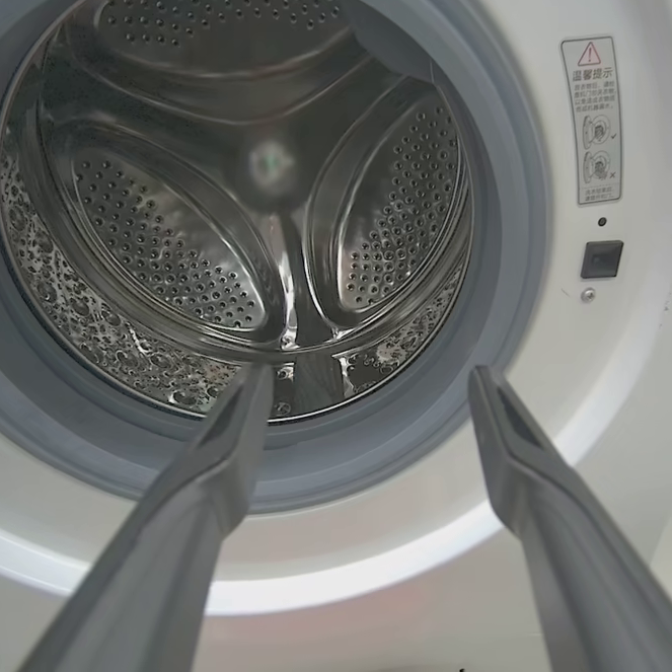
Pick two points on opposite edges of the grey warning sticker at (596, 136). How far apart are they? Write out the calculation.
Actual span ≈ 6.7 cm
Opposite edges: (587, 37), (603, 201)
Span in the image = √((603 - 587)² + (201 - 37)²) = 165 px
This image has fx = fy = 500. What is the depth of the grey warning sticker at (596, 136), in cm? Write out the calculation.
Distance from the camera = focal length × actual span / span in the image = 500 × 6.7 / 165 = 20.3 cm
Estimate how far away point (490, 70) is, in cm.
19.8
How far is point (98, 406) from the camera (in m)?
0.279
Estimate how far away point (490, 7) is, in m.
0.181
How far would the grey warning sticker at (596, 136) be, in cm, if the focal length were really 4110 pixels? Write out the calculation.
Distance from the camera = focal length × actual span / span in the image = 4110 × 6.7 / 165 = 166.9 cm
